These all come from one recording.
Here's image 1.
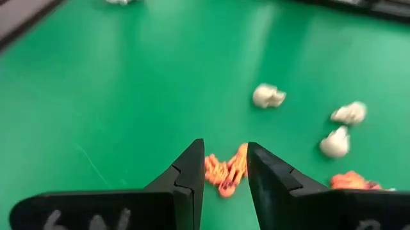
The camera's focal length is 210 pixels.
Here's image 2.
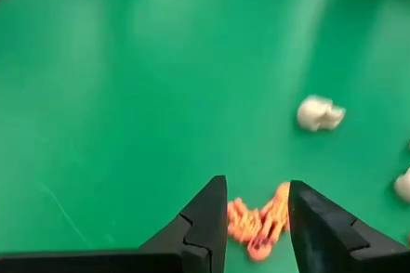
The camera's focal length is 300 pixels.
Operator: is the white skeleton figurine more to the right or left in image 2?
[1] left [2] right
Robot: 2
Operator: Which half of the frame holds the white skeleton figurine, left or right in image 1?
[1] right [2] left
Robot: 1
